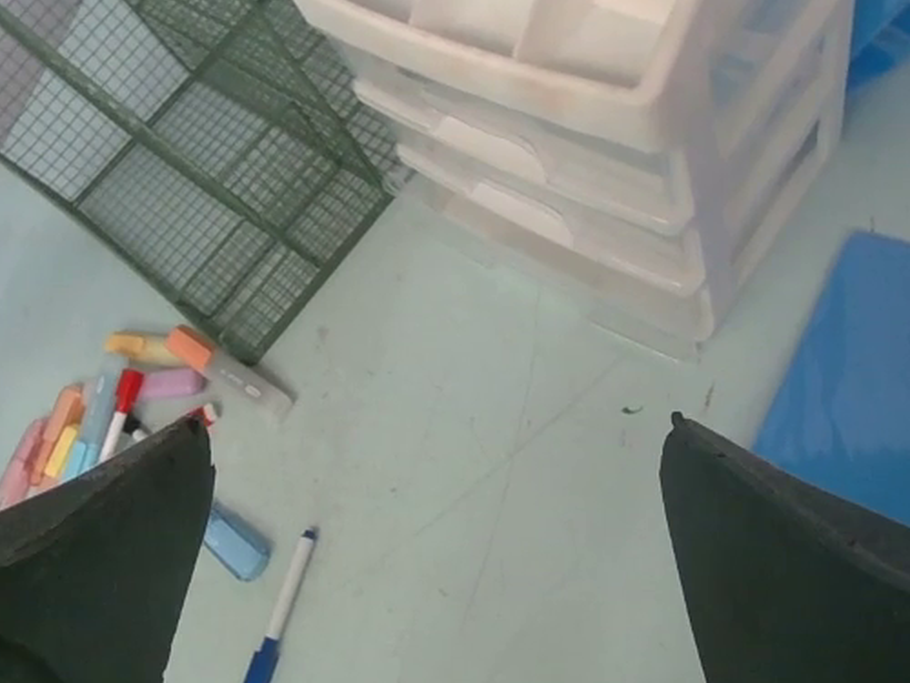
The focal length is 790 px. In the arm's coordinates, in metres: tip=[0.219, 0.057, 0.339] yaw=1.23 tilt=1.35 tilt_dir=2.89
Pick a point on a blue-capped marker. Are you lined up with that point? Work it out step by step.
Blue-capped marker: pixel (262, 665)
Spot straight below the gripper: (666, 615)
Gap right in the image ≈ -0.251 m
Gap up in the image ≈ -0.021 m
Image right, in the arm's axes = (cos(yaw), sin(yaw)) = (cos(1.23), sin(1.23)) = (0.334, 0.942)
Image up, in the arm's axes = (-sin(yaw), cos(yaw)) = (-0.942, 0.334)
Move = gap right × image right + gap up × image up = -0.251 × (0.334, 0.942) + (-0.021) × (-0.942, 0.334) = (-0.064, -0.243) m
New position = tip + move = (0.219, 0.057) + (-0.064, -0.243) = (0.155, -0.186) m
Length of the move = √((-0.064)² + (-0.243)²) = 0.251 m
Lined up (within 0.02 m)? 0.251 ≥ 0.02, so no
